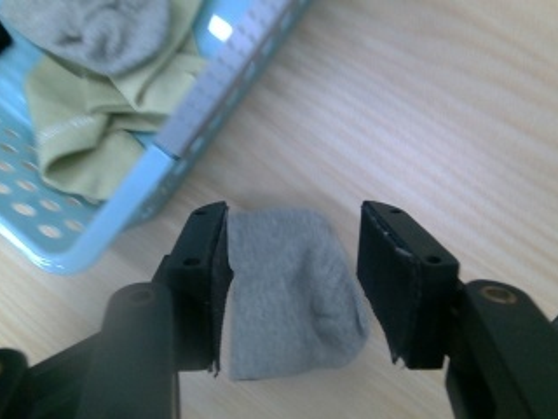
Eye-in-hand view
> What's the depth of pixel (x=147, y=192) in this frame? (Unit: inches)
About 5.3 in
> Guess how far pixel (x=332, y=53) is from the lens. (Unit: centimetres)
About 20.6 cm
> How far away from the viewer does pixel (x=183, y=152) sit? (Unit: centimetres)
About 13.8 cm
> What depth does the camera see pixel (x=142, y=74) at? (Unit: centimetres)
About 19.0 cm
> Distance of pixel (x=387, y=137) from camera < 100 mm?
Nope
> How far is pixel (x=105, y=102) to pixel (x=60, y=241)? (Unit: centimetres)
About 8.3 cm
